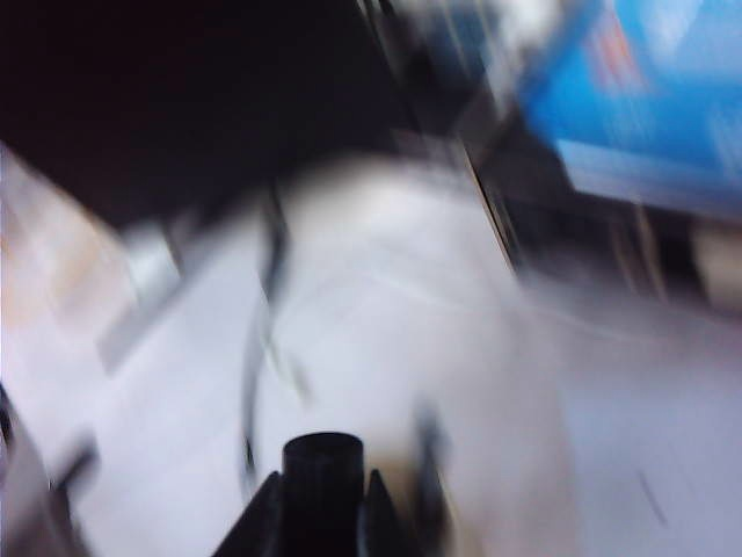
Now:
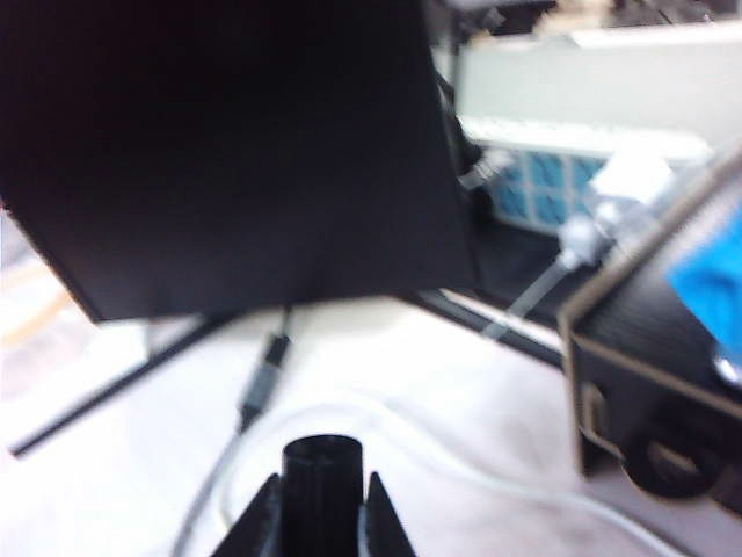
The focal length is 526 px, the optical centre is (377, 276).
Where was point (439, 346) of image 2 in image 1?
[410, 215]
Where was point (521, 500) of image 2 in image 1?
[478, 311]
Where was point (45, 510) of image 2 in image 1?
[144, 399]
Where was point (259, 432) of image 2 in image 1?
[285, 310]
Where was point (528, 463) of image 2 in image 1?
[482, 285]
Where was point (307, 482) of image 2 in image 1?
on the gripper
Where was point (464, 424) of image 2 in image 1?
[435, 269]
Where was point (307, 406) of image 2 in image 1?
[317, 284]
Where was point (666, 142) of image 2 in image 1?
out of view
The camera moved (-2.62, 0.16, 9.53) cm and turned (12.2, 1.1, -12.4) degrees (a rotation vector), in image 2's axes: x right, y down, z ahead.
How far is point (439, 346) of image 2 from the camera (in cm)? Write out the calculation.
In image 1: (410, 215)
Lens distortion: small
Without the rotation = (410, 215) rotated by (-12.2, -1.1, 12.4) degrees = (400, 334)
Parallax in x = 400 − 439 = -39 px
Pixels from centre = 400 − 377 = 23 px
Depth = (focal length × move right − pixels from centre × move ahead) / parallax = (526 × (-2.62) − 23 × 9.53) / (-39) = (-1378.12 − 219.19) / (-39) = -1597.31 / (-39) = 41.0 cm
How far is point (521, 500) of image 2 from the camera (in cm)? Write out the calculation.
In image 1: (478, 311)
Lens distortion: small
Without the rotation = (478, 311) rotated by (-12.2, -1.1, 12.4) degrees = (449, 447)
Parallax in x = 449 − 521 = -72 px
Pixels from centre = 449 − 377 = 72 px
Depth = (focal length × move right − pixels from centre × move ahead) / parallax = (526 × (-2.62) − 72 × 9.53) / (-72) = (-1378.12 − 686.16) / (-72) = -2064.28 / (-72) = 28.7 cm
